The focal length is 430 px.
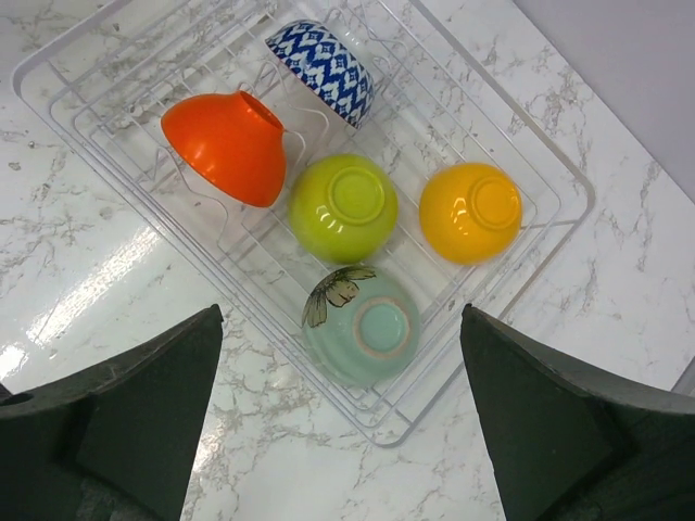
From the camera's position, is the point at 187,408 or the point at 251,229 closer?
the point at 187,408

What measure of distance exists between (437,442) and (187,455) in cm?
38.5

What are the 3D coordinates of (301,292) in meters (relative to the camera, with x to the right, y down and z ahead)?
(-0.046, 0.032, 0.438)

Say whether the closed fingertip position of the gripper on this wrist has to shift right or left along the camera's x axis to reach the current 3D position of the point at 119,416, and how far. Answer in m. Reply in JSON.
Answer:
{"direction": "left", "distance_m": 0.043}

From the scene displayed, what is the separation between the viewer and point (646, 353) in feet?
1.682

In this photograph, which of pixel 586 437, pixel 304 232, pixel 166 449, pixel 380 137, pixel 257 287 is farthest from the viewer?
pixel 380 137

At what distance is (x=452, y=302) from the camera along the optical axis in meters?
0.471

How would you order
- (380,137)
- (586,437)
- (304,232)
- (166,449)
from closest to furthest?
1. (586,437)
2. (166,449)
3. (304,232)
4. (380,137)

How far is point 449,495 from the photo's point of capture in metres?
0.444

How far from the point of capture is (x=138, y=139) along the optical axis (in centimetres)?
42.4

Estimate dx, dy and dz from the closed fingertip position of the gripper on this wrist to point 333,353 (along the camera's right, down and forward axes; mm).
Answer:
(-8, 59, 220)

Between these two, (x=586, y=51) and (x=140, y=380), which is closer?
(x=140, y=380)

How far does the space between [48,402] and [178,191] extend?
38.3 cm

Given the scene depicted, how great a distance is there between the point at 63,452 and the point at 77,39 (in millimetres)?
494

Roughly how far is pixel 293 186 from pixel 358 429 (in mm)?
252

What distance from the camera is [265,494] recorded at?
409mm

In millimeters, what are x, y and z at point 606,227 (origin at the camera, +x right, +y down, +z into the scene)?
(324, -42, 523)

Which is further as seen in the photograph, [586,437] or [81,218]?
[81,218]

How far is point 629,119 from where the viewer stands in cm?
54.1

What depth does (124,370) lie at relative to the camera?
3.62 inches

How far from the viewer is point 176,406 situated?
11.0 cm

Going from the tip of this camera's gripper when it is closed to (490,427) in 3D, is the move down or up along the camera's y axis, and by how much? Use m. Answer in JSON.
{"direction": "down", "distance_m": 0.027}

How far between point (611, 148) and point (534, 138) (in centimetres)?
11.1

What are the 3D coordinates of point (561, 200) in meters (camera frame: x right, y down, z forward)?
(0.263, -0.075, 0.514)

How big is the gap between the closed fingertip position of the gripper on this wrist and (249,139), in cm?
22.3

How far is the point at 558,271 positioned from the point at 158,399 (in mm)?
500

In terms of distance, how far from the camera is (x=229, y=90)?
0.449 m
